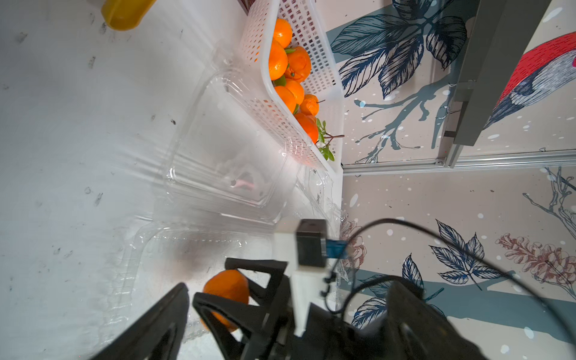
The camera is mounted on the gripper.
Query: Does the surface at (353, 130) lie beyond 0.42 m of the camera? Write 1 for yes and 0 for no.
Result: 1
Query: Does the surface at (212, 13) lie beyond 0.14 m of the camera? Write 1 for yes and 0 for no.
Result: 1
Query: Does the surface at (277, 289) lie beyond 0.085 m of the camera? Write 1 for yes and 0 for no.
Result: 1
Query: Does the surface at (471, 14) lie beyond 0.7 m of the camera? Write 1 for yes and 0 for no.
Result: 0
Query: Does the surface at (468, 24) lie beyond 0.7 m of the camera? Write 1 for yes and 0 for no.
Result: 0
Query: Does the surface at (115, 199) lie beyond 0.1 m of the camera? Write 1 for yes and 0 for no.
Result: 1
